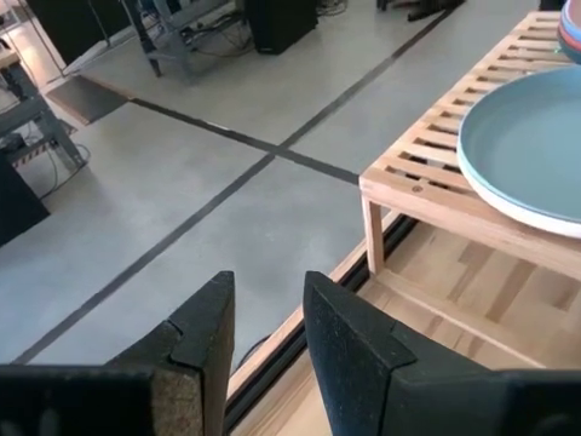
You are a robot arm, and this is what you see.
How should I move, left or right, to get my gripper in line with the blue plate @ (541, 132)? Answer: right
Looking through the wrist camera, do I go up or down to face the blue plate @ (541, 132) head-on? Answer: up
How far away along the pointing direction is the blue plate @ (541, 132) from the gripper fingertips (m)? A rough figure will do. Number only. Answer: 0.24
